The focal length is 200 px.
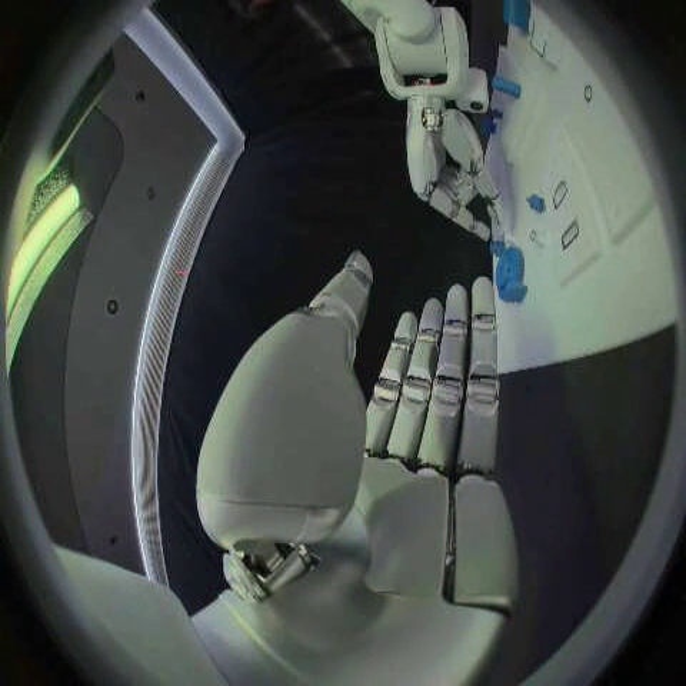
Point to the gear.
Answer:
[513,273]

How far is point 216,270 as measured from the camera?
0.981 m

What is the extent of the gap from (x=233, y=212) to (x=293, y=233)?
0.610 m

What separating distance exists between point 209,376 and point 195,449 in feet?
1.166

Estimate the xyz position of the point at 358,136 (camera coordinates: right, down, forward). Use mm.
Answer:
(52, -1033, 947)

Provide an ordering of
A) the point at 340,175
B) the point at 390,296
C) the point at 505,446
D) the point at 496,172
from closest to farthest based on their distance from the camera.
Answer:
1. the point at 505,446
2. the point at 496,172
3. the point at 390,296
4. the point at 340,175

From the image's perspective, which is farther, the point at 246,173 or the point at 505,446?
the point at 246,173

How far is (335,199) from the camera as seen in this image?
0.869 meters

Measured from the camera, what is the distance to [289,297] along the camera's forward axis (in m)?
0.815

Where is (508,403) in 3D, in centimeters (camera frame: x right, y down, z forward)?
(19.7, 6.1, 18.8)

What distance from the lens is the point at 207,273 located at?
100.0 centimetres

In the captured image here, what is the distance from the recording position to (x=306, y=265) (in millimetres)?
827

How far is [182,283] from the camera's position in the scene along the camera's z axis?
3.392 feet

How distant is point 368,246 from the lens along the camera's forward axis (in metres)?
0.776

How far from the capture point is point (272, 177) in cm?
103.5

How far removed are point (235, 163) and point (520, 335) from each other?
2067 mm

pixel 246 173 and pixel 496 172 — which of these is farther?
pixel 246 173

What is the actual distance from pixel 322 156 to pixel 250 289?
777 mm
